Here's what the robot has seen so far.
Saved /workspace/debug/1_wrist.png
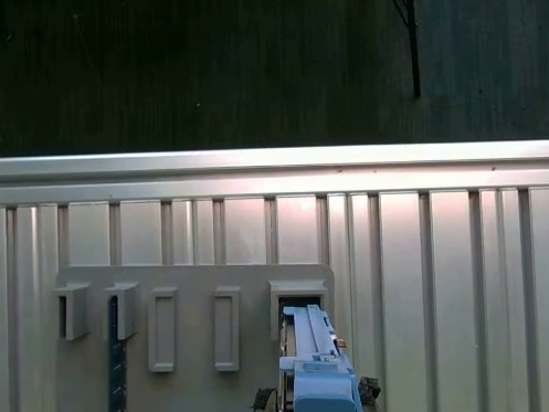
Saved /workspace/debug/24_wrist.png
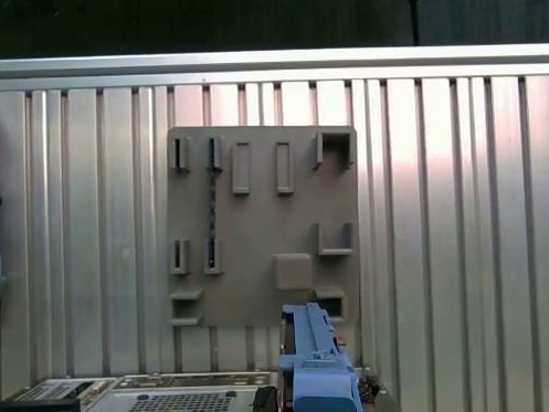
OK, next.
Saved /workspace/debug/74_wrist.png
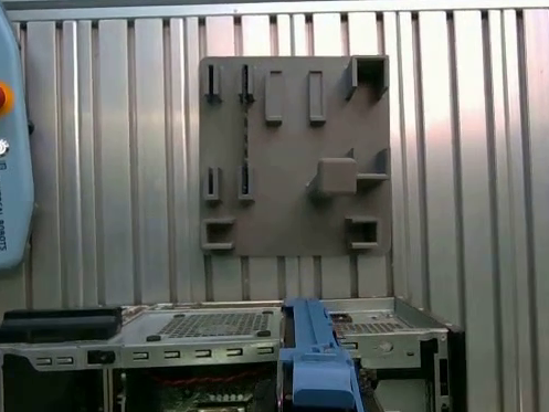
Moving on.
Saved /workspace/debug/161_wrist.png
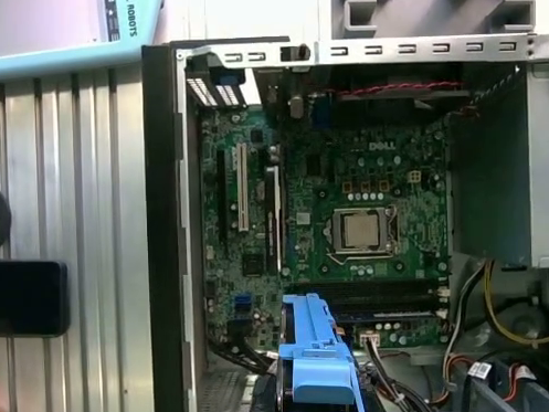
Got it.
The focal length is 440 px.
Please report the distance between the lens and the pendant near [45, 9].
Approx. 44.2 cm
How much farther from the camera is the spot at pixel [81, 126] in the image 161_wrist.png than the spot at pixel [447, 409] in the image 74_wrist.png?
16.2 cm
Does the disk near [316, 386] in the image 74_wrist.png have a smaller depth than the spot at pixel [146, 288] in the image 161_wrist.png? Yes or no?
Yes
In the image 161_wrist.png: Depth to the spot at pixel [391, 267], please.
Approx. 43.1 cm
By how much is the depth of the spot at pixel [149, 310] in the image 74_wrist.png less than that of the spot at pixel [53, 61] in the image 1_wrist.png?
76.8 cm
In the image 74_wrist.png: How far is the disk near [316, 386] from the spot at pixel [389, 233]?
Approx. 36.9 cm
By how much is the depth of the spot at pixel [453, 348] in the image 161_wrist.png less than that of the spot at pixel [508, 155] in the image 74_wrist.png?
6.4 cm
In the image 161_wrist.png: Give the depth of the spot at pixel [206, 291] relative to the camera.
Approx. 42.5 cm
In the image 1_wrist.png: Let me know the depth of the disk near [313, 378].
Approx. 12.7 cm
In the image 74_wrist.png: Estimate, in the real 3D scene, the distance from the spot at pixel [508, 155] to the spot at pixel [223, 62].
Approx. 33.1 cm
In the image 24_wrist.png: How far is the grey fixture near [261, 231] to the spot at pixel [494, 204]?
Approx. 26.4 cm
